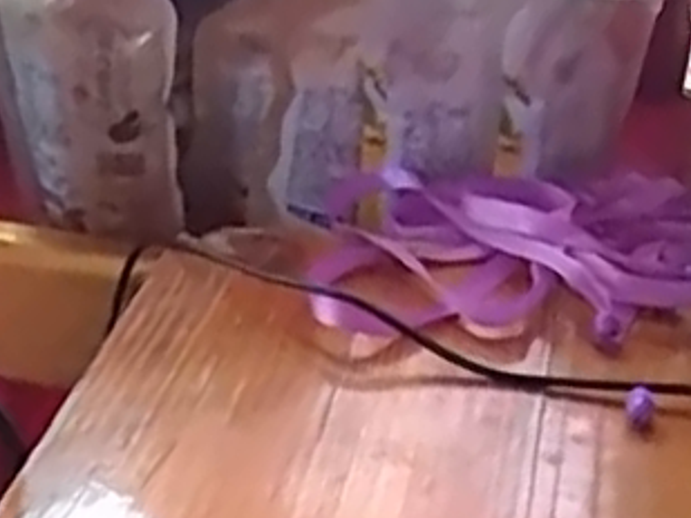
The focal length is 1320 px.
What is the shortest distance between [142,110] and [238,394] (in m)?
0.19

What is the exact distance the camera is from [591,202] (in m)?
0.52

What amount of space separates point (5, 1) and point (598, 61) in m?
0.25

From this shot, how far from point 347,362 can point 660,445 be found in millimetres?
105

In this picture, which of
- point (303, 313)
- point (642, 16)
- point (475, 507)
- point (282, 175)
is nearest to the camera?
point (475, 507)

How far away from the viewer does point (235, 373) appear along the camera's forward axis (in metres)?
0.42

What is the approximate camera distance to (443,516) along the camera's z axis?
1.194 feet

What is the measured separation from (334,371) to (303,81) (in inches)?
6.47

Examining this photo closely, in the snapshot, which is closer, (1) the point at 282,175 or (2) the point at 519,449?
(2) the point at 519,449

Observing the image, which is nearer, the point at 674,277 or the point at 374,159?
the point at 674,277

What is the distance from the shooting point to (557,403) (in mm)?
404

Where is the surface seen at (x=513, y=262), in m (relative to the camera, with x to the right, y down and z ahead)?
(0.061, 0.001, 0.480)

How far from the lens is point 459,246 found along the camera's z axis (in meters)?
0.50

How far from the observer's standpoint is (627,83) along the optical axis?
0.55 m

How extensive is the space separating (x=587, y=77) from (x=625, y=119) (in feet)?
0.10

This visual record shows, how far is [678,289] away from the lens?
0.47 meters

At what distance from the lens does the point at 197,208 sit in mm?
601

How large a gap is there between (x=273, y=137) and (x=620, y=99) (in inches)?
5.93

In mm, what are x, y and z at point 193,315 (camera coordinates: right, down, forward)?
(-51, 19, 458)

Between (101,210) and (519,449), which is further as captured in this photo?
(101,210)

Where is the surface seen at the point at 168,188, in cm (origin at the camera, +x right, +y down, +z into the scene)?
(-7.5, -3.0, 57.9)

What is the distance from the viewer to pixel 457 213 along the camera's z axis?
1.663 ft

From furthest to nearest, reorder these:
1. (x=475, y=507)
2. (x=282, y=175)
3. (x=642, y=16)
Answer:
1. (x=282, y=175)
2. (x=642, y=16)
3. (x=475, y=507)
